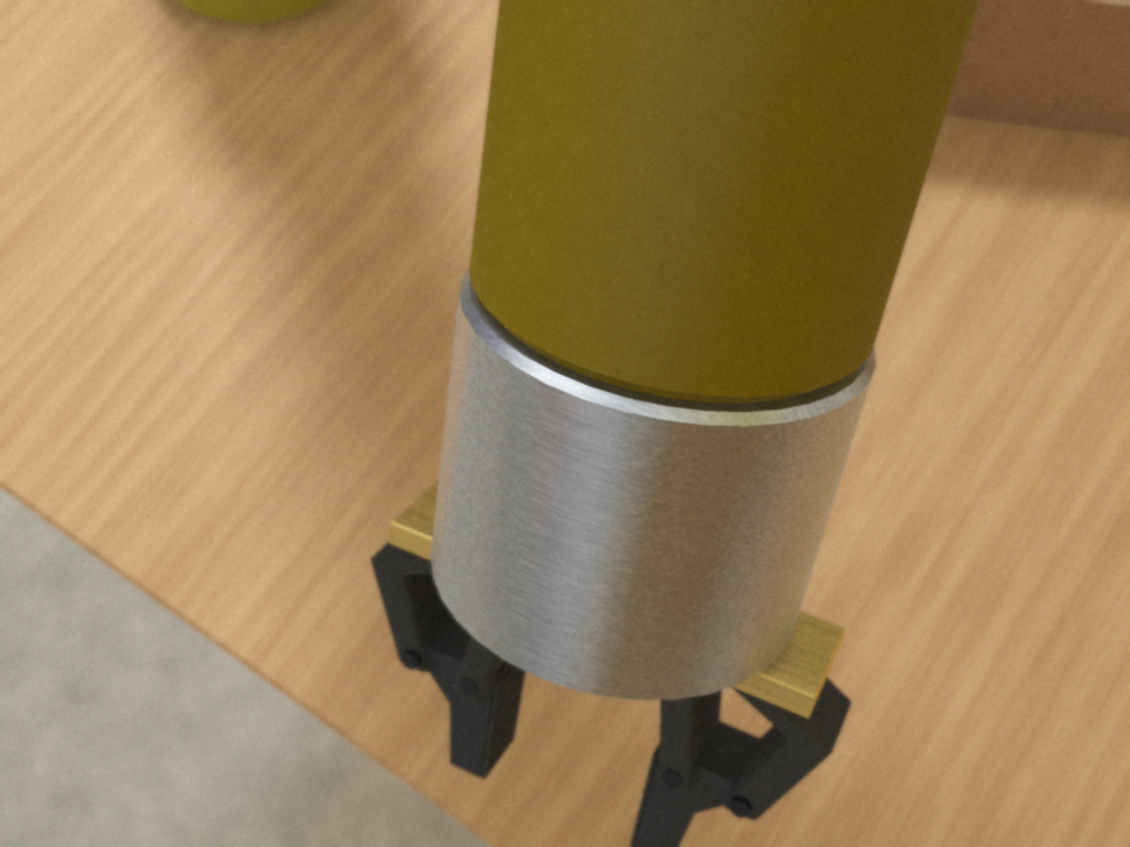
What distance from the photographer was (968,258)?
0.476m

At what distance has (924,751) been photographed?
41.8cm

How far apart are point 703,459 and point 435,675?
0.111m

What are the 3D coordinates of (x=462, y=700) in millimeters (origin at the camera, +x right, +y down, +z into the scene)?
(-23, 63, 286)

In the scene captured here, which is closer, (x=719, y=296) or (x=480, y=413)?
(x=719, y=296)

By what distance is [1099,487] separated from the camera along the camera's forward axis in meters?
0.447

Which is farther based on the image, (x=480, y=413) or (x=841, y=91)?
(x=480, y=413)

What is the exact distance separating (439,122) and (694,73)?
1.109ft

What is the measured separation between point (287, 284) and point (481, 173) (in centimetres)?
27.7

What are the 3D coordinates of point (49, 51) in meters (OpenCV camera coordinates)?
(-0.206, -0.149, 0.505)

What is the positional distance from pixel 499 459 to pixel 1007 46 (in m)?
0.323

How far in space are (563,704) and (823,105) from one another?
28.6cm

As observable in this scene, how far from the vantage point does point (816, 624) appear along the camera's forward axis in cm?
25.6

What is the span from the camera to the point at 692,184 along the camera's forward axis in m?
0.179

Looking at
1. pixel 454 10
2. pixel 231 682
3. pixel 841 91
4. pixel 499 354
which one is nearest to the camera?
pixel 841 91

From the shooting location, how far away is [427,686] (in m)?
0.424

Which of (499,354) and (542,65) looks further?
(499,354)

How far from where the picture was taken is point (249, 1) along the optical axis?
493mm

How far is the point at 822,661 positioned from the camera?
247 mm

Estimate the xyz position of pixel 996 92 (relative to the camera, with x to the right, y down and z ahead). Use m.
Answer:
(0.163, -0.125, 0.478)

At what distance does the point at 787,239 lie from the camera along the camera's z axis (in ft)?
0.603

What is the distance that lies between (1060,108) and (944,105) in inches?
12.85

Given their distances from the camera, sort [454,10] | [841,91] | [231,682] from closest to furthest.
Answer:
[841,91] < [454,10] < [231,682]
